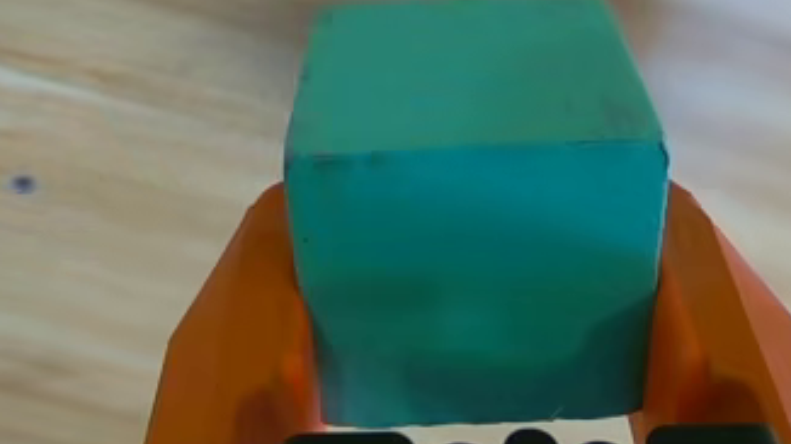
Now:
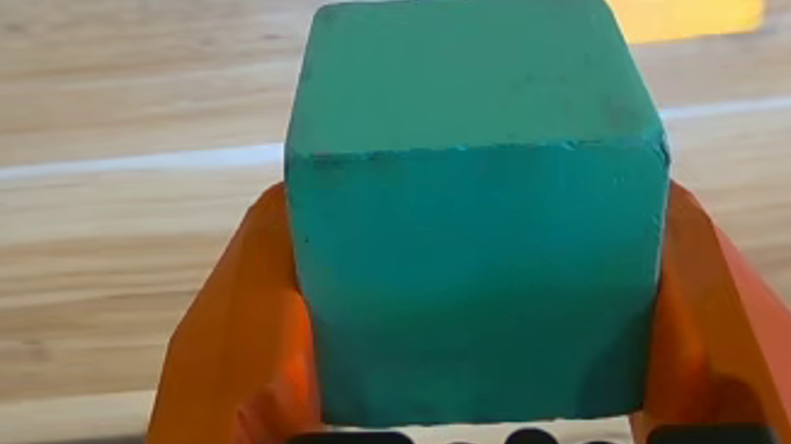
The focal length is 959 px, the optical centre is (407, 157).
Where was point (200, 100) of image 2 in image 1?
out of view
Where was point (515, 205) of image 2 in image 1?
moved
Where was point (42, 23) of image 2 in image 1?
out of view
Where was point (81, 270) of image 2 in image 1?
out of view
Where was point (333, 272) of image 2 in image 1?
moved
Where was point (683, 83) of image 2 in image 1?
out of view
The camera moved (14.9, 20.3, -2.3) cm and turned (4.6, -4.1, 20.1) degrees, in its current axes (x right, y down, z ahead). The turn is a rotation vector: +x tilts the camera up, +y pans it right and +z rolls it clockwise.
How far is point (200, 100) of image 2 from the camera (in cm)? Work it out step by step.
In image 1: out of view, so can't triangulate
Estimated depth ≈ 28.5 cm
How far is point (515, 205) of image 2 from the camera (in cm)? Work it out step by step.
In image 1: it moved, so can't triangulate
Estimated depth ≈ 10.7 cm
